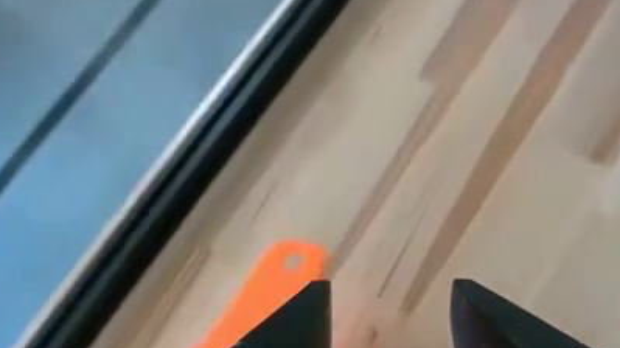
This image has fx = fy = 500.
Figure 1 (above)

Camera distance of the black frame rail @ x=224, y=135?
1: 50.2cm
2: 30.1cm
2

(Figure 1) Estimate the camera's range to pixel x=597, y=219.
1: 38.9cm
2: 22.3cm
2

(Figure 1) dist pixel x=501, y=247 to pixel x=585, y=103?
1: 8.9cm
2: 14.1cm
1

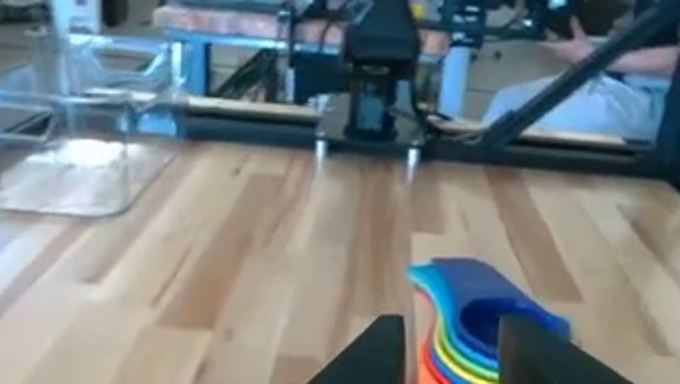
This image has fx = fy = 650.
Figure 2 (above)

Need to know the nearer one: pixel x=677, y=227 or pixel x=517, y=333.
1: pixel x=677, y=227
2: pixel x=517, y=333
2

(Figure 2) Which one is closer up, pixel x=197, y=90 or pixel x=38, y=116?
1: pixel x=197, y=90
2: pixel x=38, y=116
2

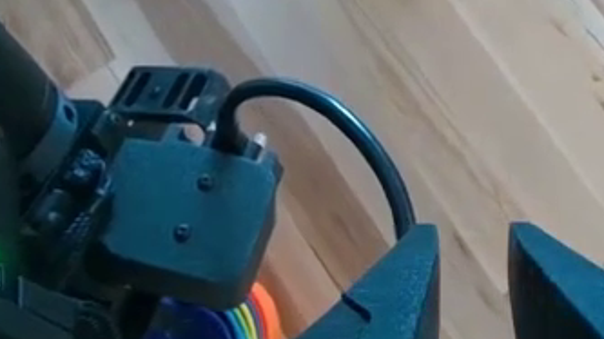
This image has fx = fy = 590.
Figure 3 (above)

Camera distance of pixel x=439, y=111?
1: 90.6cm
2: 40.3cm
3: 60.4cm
2

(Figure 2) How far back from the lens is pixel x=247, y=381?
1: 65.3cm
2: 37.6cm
2

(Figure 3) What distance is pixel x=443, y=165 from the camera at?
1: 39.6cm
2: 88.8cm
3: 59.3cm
1

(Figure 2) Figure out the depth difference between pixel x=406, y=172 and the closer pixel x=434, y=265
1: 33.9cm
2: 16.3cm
1

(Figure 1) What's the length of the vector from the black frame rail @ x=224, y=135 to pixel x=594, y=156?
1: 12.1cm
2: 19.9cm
2

